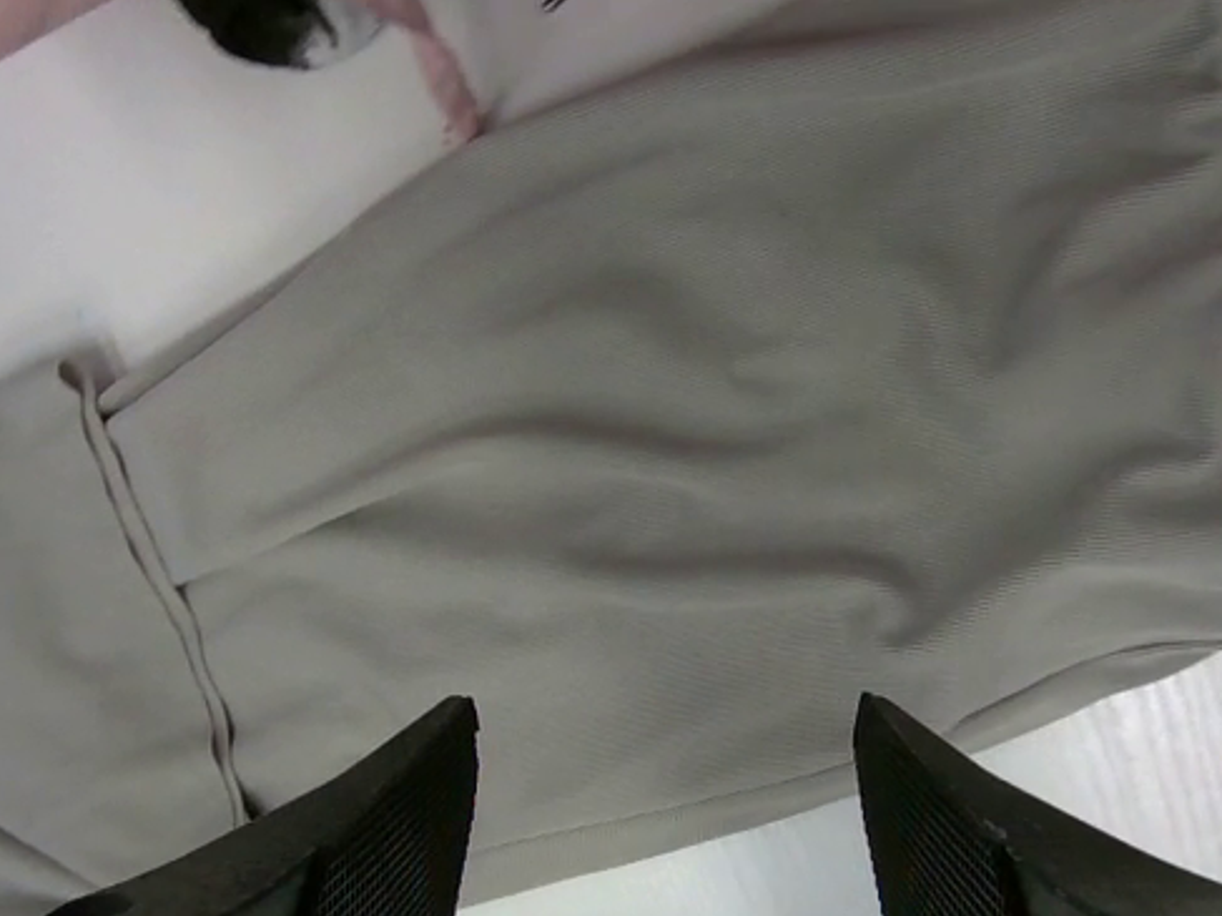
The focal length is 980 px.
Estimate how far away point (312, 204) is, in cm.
27.1
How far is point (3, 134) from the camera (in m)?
0.291
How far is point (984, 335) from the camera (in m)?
0.234
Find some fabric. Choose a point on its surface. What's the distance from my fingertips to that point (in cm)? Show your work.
Where the fingertips would meet: at (660, 719), depth ≈ 14.9 cm
Fabric: at (974, 347), depth ≈ 23.6 cm
Forward = object depth - fingertip depth = 23.6 - 14.9 = 8.7 cm
Right of the fingertips ≈ 7.5 cm
Down from the fingertips ≈ -7.7 cm
Total distance = √(forward² + right² + down²) = √(8.7² + 7.5² + (-7.7)²) = 13.8 cm
